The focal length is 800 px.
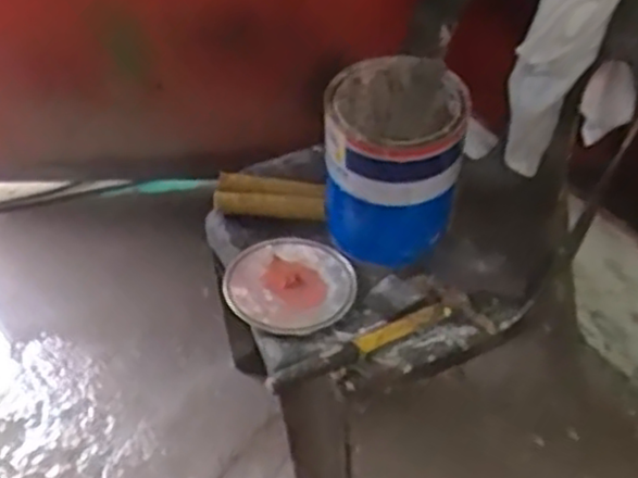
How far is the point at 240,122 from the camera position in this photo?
4.745ft

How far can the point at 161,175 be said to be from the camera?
152.0cm

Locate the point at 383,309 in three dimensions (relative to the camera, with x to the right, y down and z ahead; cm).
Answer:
(7.6, 8.3, 95.6)

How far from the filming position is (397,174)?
89.2 centimetres

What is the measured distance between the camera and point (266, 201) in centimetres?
104.2

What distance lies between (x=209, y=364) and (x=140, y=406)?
0.449 ft

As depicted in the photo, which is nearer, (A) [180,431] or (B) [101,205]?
(A) [180,431]

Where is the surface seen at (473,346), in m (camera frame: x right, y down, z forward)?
(0.176, 0.122, 0.919)

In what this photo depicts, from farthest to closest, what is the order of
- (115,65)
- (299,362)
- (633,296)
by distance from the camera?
(115,65)
(633,296)
(299,362)

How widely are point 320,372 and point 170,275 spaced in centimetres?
70.0

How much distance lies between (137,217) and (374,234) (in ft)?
2.37

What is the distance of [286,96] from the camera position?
1.46 m

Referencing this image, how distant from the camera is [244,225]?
1023 millimetres

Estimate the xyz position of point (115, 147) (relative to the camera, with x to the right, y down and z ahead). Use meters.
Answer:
(-0.385, -0.174, 1.520)

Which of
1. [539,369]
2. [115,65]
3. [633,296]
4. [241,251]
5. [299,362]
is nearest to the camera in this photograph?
[299,362]

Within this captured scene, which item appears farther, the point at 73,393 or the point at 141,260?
the point at 141,260

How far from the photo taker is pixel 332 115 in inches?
36.14

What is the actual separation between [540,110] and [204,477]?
2.464ft

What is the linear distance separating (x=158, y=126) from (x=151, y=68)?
106 mm

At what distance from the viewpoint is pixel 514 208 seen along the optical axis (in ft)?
3.57

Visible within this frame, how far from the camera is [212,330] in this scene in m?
1.45

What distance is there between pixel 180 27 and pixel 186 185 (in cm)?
28.9
